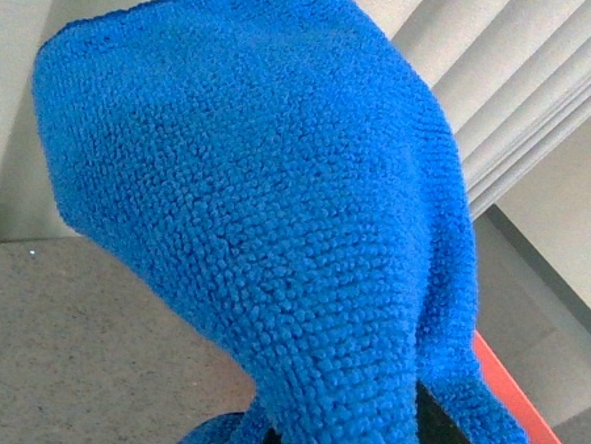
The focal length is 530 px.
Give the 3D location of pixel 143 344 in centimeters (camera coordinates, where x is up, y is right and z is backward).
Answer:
(-11.2, -13.8, -47.0)

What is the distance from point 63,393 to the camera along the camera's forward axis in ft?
1.296

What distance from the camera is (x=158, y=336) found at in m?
0.484

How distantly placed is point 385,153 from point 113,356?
15.97 inches

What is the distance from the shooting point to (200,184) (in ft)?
0.285

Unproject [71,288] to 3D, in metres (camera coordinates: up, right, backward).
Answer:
(-0.061, -0.204, -0.474)

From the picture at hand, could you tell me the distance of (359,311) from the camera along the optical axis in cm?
7.2

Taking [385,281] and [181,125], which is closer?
[385,281]

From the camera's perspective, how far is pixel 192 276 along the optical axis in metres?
0.079

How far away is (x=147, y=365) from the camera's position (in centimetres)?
45.5

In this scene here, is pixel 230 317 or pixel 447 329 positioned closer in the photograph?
pixel 230 317

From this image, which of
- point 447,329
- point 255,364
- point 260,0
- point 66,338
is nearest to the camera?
point 255,364

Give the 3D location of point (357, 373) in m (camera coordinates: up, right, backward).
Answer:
(-0.020, 0.008, -0.067)

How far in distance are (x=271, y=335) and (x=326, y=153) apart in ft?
0.119

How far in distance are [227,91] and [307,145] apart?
2.4cm

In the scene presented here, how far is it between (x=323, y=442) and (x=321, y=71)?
7.8 cm

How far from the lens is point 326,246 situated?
78 mm

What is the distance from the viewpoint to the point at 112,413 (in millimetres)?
404

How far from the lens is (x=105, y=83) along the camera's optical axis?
4.34 inches

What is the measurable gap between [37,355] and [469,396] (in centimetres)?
39.0

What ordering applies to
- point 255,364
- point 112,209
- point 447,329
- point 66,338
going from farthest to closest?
point 66,338 → point 447,329 → point 112,209 → point 255,364

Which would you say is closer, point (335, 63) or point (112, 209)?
point (112, 209)

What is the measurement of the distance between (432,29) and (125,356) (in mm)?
431
